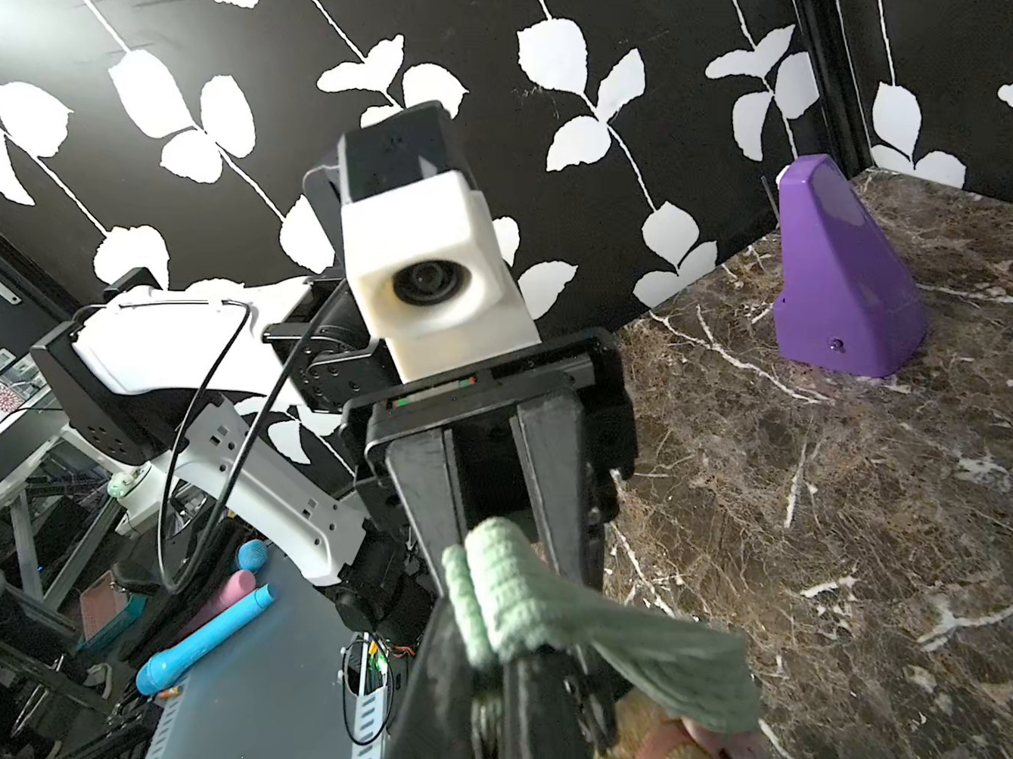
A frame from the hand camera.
true length of the purple plastic wedge at pixel (848, 305) - 16.1 cm
depth at the purple plastic wedge at pixel (848, 305) - 46.0 cm
